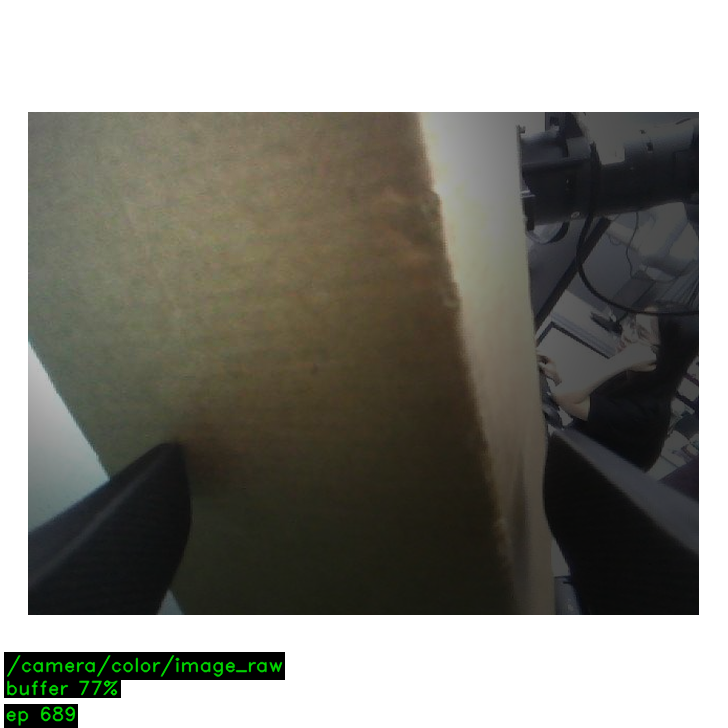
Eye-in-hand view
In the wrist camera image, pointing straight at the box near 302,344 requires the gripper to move up.
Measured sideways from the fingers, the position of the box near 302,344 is 0.5 inches left.
